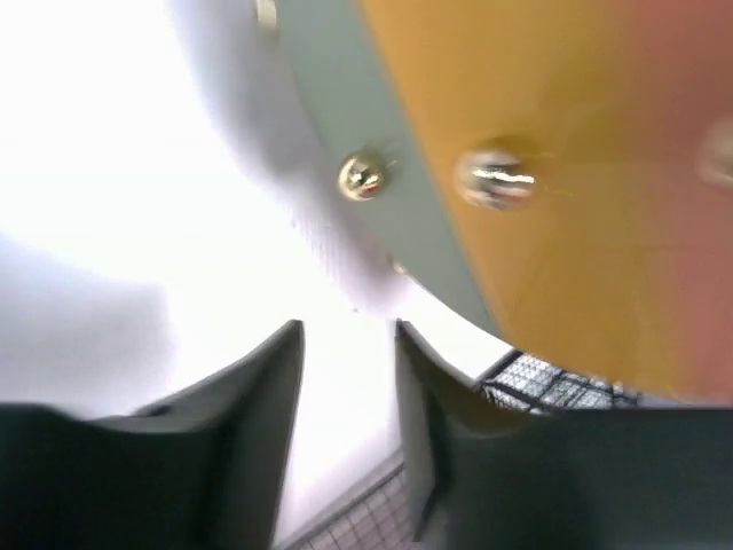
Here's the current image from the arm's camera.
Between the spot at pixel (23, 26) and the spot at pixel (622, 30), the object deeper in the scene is the spot at pixel (23, 26).
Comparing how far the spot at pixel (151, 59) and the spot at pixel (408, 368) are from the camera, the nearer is the spot at pixel (408, 368).
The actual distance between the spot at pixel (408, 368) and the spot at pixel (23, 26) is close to 19 cm.
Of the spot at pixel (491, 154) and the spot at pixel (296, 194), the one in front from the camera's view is the spot at pixel (491, 154).
